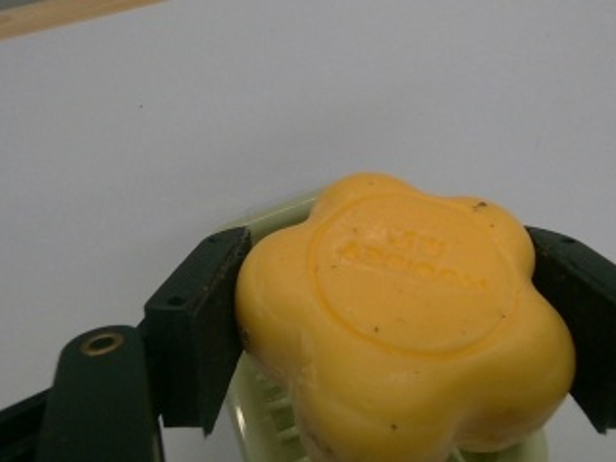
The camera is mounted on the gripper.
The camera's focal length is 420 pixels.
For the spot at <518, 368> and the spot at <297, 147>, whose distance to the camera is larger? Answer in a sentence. The spot at <297, 147> is more distant.
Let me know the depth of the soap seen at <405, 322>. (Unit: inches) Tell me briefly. Around 2.6 inches.
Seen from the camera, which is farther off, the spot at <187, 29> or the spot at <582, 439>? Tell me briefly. the spot at <187, 29>
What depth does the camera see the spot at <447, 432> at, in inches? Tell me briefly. Roughly 2.4 inches from the viewpoint.
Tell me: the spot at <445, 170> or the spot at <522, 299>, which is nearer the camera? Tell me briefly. The spot at <522, 299>, by the look of it.
